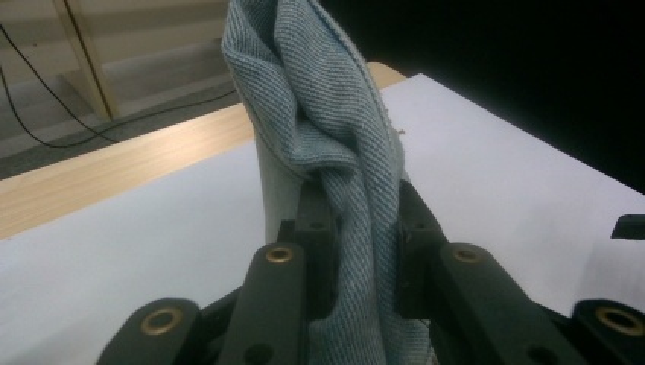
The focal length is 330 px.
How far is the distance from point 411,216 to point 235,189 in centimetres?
28.3

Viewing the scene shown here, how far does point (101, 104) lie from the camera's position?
1.29m

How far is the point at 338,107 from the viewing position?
0.09 meters

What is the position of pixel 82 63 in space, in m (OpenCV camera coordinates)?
(-0.840, -0.419, 1.146)

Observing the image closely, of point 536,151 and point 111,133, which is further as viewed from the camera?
point 111,133

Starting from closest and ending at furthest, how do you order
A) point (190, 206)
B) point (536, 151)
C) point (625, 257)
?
point (190, 206) → point (625, 257) → point (536, 151)

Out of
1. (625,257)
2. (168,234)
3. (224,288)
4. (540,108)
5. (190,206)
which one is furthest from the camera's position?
(540,108)

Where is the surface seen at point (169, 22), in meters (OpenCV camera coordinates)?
(-0.594, -0.622, 1.270)

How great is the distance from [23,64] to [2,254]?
108.4 cm

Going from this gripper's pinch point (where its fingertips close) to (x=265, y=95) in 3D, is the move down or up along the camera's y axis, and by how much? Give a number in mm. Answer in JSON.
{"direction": "up", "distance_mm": 31}

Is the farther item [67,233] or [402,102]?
[402,102]

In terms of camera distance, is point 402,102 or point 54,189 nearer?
point 54,189

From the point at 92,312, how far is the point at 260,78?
0.25 meters

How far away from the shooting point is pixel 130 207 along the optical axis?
310mm

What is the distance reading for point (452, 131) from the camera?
1.567 feet

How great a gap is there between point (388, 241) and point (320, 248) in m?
0.02

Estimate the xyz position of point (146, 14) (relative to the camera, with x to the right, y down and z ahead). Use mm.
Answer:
(-643, -615, 1197)

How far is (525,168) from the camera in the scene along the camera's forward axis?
0.44 meters

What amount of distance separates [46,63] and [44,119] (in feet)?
0.74

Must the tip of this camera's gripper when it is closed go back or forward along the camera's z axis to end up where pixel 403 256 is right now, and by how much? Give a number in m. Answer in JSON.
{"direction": "back", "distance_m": 0.035}

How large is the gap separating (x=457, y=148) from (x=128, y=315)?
415 mm

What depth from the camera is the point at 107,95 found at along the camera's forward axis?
1.29m

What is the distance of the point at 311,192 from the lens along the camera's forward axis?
93 millimetres

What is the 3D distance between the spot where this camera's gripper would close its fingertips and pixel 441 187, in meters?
0.31

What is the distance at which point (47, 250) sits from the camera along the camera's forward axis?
0.27m

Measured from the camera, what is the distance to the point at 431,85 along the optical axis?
0.56 m

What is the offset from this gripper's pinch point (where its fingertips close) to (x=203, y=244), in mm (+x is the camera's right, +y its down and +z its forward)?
(-117, 48, 181)
